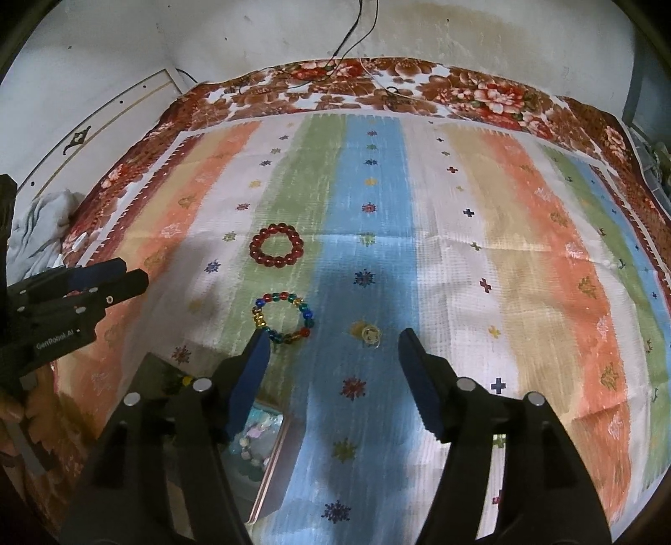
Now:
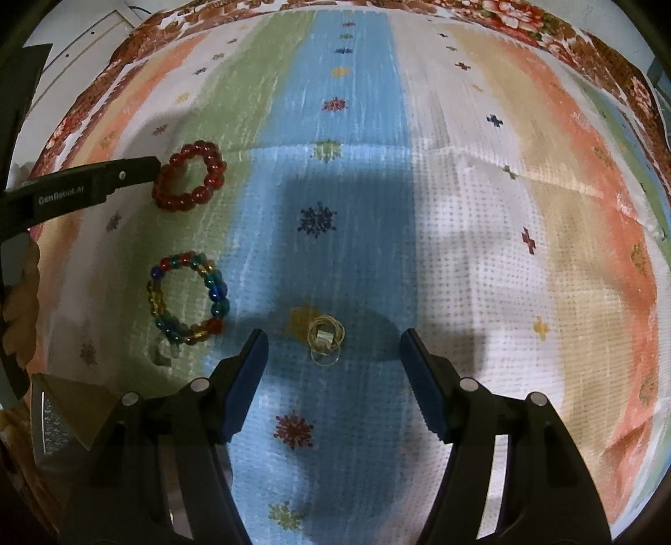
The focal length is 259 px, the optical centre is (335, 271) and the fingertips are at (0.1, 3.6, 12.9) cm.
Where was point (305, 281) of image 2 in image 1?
[360, 308]
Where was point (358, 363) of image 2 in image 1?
[389, 347]
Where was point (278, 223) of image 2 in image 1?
[342, 279]
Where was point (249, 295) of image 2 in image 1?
[327, 316]
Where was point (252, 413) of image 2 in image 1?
[328, 380]
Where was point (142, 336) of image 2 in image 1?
[245, 340]
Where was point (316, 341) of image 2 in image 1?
[367, 338]
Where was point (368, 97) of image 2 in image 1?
[389, 202]
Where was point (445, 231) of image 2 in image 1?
[433, 283]
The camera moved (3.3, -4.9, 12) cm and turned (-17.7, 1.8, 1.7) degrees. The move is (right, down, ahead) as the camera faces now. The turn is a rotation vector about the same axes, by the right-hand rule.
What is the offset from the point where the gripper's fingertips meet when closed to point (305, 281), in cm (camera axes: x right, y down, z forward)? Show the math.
In image 1: (360, 308)
Lens distortion: small
With the camera's turn undone = (360, 308) rotated by (17.7, -1.8, -1.7) degrees = (352, 227)
Parallax in y = 227 - 281 = -54 px
Pixels from centre = 227 - 271 = -44 px
Depth = (focal length * move down - pixels from centre * move ahead) / parallax = (259 * (-4.9) - (-44) * 12) / (-54) = (-1269.1 - (-528)) / (-54) = -741.1 / (-54) = 13.7 cm
Right of the camera = (x - centre x) * depth / focal length = (305 - 335) * 13.7 / 259 = -1.6 cm
Down from the camera = (y - centre y) * depth / focal length = (281 - 271) * 13.7 / 259 = 0.5 cm
Offset = (right, down, depth) - fingertips = (-1.6, 0.5, 13.7) - (0.1, 3.6, 12.9) = (-1.7, -3.1, 0.8) cm
Between the fingers? no
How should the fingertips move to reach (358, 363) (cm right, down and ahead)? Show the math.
In image 1: (389, 347)
Lens distortion: small
With the camera's turn undone = (389, 347) rotated by (17.7, -1.8, -1.7) degrees = (380, 263)
Parallax in y = 263 - 363 = -100 px
Pixels from centre = 263 - 271 = -8 px
Depth = (focal length * move down - pixels from centre * move ahead) / parallax = (259 * (-4.9) - (-8) * 12) / (-100) = (-1269.1 - (-96)) / (-100) = -1173.1 / (-100) = 11.7 cm
Right of the camera ~ 1.1 cm
Down from the camera ~ 4.4 cm
Offset = (right, down, depth) - fingertips = (1.1, 4.4, 11.7) - (0.1, 3.6, 12.9) = (1.0, 0.8, -1.2) cm
Between the fingers? yes
